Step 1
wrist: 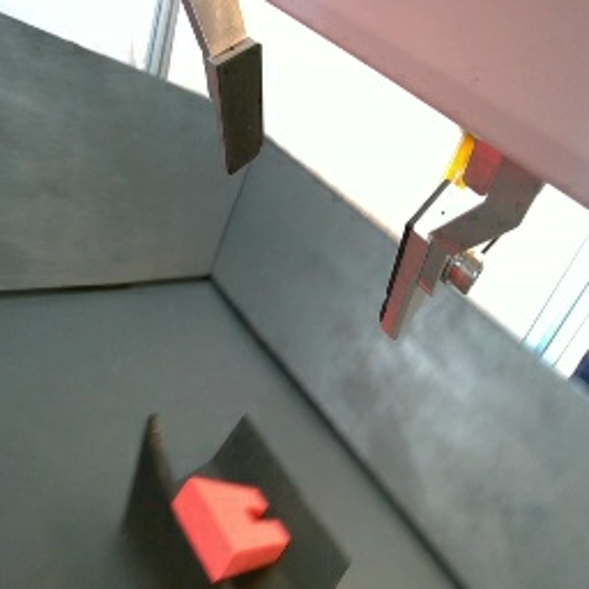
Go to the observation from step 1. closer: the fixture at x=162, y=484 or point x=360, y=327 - The fixture at x=162, y=484.
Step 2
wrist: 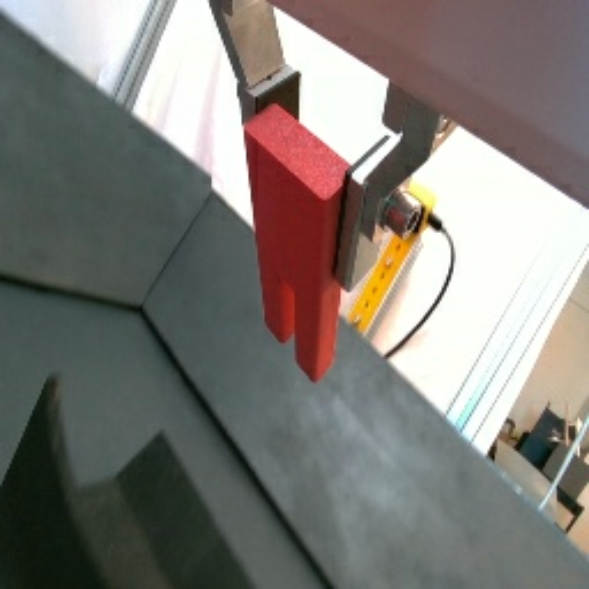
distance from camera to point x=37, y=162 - 15 inches.
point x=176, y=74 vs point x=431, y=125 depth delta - 30 inches.
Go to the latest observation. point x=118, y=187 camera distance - 18 inches.
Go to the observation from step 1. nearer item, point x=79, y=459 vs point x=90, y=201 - Point x=79, y=459.
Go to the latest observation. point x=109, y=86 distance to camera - 36 inches.
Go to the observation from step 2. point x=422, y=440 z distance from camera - 16 inches.
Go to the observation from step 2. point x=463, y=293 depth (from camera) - 20 inches.
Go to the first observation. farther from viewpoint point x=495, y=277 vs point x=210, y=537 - Point x=495, y=277.
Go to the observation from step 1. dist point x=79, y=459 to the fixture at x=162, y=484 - 4 inches.
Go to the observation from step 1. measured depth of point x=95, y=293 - 16 inches.
